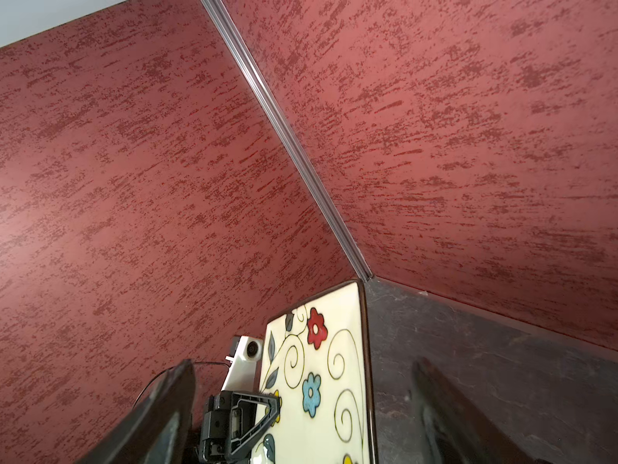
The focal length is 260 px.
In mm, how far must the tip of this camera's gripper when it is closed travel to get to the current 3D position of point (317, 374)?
192

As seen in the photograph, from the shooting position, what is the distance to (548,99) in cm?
30.4

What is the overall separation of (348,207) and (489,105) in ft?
1.494

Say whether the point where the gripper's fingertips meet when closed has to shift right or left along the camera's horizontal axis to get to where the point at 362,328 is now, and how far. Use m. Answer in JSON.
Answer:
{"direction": "right", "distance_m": 0.051}

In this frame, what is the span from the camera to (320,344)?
27.6 cm

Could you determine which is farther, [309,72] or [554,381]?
[309,72]

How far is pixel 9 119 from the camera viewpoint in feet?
1.586

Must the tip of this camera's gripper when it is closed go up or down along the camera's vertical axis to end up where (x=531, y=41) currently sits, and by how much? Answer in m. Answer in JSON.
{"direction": "up", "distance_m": 0.240}

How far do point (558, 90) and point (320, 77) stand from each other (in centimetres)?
38.2

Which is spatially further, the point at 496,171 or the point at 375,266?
the point at 375,266

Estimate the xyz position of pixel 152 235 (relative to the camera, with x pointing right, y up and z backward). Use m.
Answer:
(-0.380, -0.008, -0.617)

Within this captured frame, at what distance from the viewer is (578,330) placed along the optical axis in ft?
1.556

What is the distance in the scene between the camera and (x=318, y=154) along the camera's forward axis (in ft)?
2.367

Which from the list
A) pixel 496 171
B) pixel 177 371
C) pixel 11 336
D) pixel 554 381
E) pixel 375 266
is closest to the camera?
pixel 177 371

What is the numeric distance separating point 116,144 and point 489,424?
73.5cm

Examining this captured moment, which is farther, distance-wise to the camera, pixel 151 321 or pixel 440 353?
pixel 151 321

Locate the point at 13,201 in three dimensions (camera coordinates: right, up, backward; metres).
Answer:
(-0.590, 0.057, -0.494)

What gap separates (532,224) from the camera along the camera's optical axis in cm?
41.0

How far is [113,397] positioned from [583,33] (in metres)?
0.966

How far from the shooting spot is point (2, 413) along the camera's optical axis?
20.08 inches

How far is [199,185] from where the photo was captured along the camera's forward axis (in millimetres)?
663

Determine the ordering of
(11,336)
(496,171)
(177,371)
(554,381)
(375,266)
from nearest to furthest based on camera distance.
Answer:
(177,371), (496,171), (554,381), (11,336), (375,266)

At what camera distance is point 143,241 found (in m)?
0.609

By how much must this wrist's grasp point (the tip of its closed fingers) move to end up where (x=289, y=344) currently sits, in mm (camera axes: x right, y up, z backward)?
(-21, -84, -235)

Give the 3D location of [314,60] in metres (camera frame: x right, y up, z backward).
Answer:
(0.010, 0.326, -0.522)

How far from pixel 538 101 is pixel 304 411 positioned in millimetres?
417

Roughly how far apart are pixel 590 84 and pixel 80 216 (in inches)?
33.07
